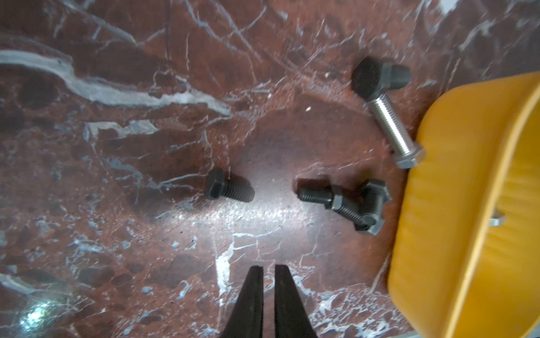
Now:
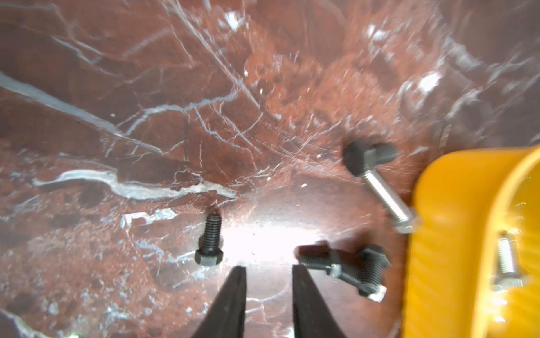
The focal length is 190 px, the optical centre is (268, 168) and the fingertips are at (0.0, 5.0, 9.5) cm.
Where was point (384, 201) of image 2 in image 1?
[389, 134]
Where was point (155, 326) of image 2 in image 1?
[135, 261]
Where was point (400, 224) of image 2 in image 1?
[404, 158]
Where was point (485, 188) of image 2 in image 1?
[503, 114]
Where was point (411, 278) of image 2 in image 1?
[405, 217]
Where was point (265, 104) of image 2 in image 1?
out of view
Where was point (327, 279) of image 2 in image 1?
[325, 216]
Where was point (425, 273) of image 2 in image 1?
[422, 209]
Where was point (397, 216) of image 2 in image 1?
[401, 149]
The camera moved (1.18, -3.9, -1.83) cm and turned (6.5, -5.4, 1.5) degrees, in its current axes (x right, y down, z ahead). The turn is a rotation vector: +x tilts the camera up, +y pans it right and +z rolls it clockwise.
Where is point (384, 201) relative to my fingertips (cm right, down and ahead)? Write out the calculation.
Match in image 1: (389, 134)
Lens distortion: small
With the camera's turn undone = (389, 134) rotated by (-6.5, 5.4, -1.5) degrees = (413, 151)
Disparity in y = 151 − 201 = -50 px
Pixels from centre = 151 − 168 = -17 px
Depth = (focal length × move down − pixels from centre × move ahead) / disparity = (190 × (-3.9) − (-17) × (-1.83)) / (-50) = (-741 − 31.11) / (-50) = -772.11 / (-50) = 15.4 cm
Right of the camera ≈ 9.4 cm
Down from the camera ≈ 2.5 cm
From the fingertips = (right, down, depth) − fingertips = (9.4, 2.5, 15.4) − (0.0, 5.0, 9.5) = (9.4, -2.5, 5.9) cm
Between the fingers? no
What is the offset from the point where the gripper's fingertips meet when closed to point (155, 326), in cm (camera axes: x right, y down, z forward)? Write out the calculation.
Match in image 1: (135, 261)
Lens distortion: small, but non-square pixels can throw off triangulation
Depth ≈ 14.7 cm
Right of the camera ≈ -8.9 cm
Down from the camera ≈ 11.5 cm
From the fingertips = (right, down, depth) − fingertips = (-8.9, 11.5, 14.7) − (0.0, 5.0, 9.5) = (-8.9, 6.5, 5.2) cm
Between the fingers? no
